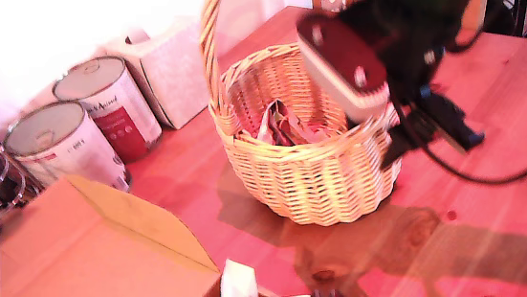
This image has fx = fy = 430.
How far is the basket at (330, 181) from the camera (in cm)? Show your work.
Real size: about 22.1 cm
Opposite edges: (202, 53), (381, 199)
Size in the image = sqrt((381 - 202)^2 + (199 - 53)^2) = 231 px
Distance = focal length * real size / size in the image = 430 * 22.1 / 231 = 41.1 cm
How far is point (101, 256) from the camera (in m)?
0.45
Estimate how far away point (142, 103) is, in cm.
61.0
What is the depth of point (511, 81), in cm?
58.1
